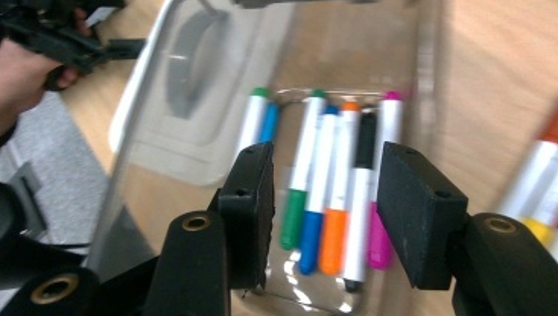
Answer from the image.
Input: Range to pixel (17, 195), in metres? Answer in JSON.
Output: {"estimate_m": 0.428}
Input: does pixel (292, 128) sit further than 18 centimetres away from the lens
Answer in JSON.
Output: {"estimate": true}
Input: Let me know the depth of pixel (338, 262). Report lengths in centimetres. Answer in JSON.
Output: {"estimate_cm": 24.0}
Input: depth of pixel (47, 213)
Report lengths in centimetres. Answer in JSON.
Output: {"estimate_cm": 129.1}
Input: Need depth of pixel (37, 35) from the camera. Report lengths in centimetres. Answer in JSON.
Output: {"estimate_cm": 33.8}
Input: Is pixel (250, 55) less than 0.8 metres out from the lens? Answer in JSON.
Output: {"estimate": true}
